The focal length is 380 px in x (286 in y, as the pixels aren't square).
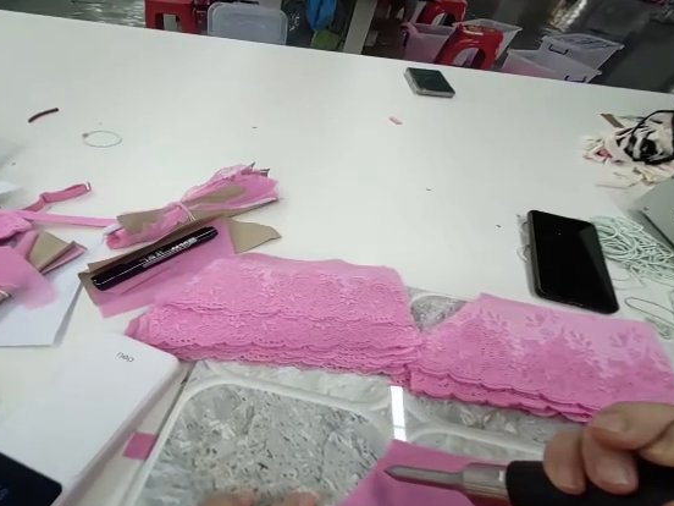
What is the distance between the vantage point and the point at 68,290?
29.4 cm

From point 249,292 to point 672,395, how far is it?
0.340 m

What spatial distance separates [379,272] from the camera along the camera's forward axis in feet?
1.173

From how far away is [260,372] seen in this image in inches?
10.89

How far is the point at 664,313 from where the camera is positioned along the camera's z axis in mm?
460

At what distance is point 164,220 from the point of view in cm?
34.7

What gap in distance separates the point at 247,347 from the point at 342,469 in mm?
116

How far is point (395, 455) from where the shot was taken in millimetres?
259

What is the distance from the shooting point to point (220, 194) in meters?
0.389

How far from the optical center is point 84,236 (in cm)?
34.6

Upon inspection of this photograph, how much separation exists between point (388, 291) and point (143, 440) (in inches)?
9.11

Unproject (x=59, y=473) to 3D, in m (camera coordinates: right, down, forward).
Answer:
(-0.152, 0.161, 0.186)

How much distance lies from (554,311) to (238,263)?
27.8 cm

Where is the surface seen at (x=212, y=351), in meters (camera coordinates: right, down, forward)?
(-0.093, 0.097, 0.271)

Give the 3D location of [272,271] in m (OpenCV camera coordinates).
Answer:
(-0.058, 0.021, 0.325)

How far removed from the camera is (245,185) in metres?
0.407

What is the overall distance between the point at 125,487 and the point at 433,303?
0.296 m
